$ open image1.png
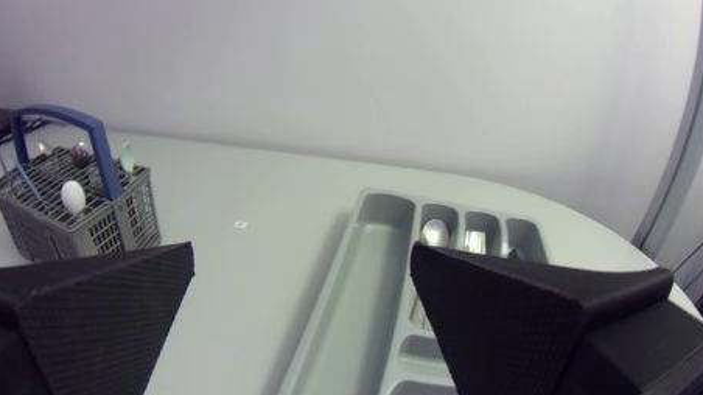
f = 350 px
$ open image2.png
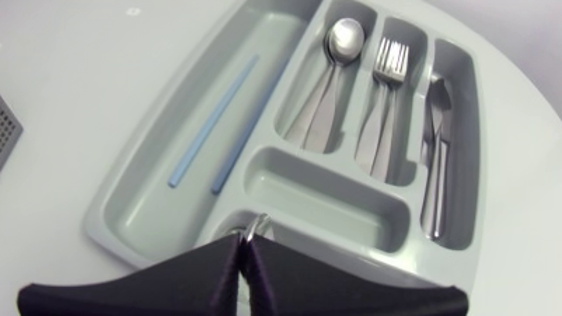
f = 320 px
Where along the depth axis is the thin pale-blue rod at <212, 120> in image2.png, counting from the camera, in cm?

29

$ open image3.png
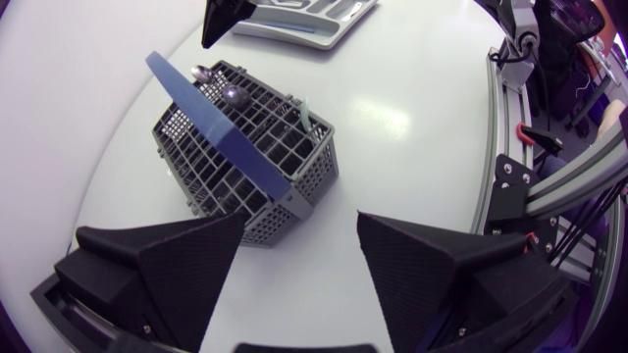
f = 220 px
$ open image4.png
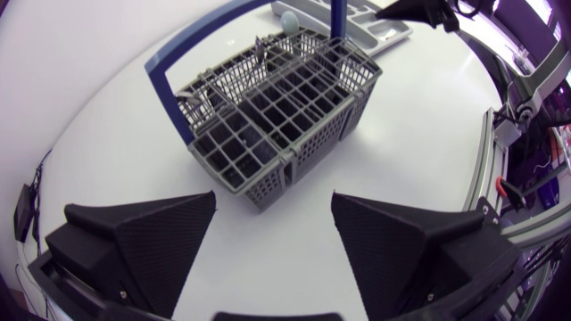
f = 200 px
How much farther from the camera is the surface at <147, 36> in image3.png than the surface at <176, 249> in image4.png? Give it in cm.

43

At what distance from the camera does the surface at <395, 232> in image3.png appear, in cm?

7

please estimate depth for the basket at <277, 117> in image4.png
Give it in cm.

19

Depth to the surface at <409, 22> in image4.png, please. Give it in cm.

50

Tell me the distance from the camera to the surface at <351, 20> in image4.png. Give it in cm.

42

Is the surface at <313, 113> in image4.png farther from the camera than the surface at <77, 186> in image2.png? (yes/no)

no

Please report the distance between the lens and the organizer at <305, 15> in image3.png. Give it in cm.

43

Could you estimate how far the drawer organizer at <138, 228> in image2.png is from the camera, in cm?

23

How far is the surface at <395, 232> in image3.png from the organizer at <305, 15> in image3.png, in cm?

50

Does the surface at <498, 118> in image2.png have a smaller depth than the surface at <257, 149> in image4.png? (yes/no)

no

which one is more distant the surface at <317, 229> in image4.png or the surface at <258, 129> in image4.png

surface at <317, 229> in image4.png

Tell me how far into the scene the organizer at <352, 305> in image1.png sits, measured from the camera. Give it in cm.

41

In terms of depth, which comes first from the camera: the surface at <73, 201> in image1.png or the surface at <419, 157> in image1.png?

surface at <73, 201> in image1.png

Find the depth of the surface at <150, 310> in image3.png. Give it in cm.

4

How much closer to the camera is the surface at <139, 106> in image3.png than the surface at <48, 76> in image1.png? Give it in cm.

17

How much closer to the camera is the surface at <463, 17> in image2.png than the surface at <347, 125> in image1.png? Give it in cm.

19

